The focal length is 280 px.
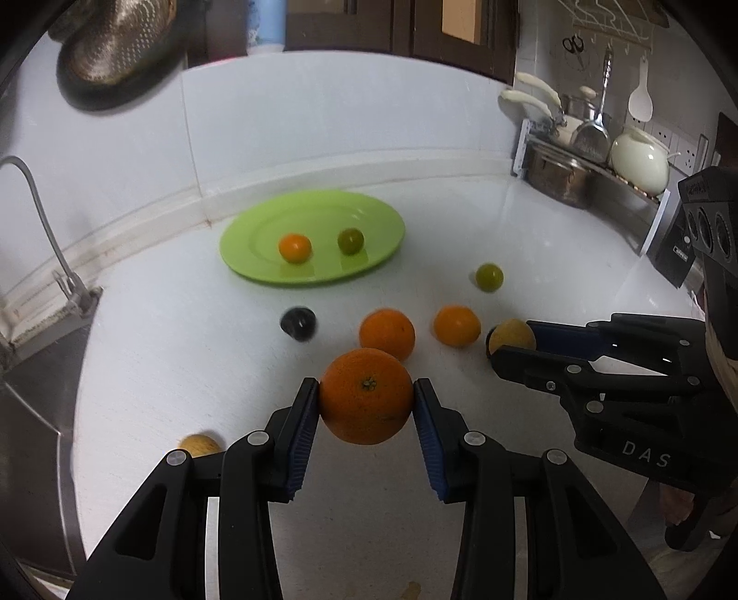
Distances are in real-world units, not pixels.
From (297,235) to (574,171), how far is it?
611 millimetres

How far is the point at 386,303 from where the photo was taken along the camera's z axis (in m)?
0.25

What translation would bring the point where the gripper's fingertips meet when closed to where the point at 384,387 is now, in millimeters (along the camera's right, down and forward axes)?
(7, -9, -33)

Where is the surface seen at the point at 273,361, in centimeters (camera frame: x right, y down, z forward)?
(-7.0, 3.6, 20.6)

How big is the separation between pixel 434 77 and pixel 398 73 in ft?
0.27

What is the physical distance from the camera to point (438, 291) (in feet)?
0.88

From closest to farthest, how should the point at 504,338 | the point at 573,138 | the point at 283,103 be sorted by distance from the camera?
the point at 504,338 → the point at 283,103 → the point at 573,138

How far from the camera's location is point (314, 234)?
330mm

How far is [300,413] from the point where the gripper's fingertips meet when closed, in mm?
48

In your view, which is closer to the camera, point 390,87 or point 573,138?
point 390,87

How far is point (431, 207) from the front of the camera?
0.41m

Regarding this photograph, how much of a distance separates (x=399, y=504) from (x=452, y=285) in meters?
0.21

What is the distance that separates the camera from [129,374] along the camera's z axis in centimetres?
18.4

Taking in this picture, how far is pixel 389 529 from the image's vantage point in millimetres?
125

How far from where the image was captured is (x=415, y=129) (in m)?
0.44

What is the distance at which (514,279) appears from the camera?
286 millimetres

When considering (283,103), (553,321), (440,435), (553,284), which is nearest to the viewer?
(440,435)

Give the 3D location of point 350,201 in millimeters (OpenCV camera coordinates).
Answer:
(-22, -156, 375)

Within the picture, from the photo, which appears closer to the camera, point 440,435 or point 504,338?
point 440,435

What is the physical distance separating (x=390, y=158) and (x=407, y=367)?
16.06 inches

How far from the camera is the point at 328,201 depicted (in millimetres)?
380

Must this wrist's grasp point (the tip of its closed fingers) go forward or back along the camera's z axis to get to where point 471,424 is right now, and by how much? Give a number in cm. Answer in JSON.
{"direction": "forward", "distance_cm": 4.1}

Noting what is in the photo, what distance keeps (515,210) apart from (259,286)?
1.445 ft

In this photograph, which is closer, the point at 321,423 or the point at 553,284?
the point at 321,423

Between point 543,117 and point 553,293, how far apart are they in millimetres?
580

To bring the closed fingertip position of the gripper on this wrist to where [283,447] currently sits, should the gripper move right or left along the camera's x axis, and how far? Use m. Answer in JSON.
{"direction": "left", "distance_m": 0.023}

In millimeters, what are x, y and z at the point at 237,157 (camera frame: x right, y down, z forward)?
(-190, -231, 343)
